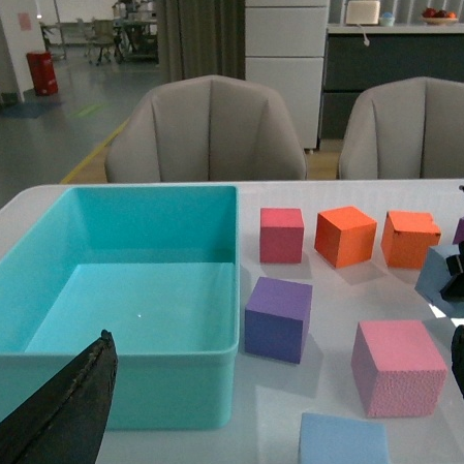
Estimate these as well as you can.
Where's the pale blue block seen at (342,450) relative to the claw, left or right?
right

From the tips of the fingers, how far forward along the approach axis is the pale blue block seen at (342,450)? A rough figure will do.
9 cm

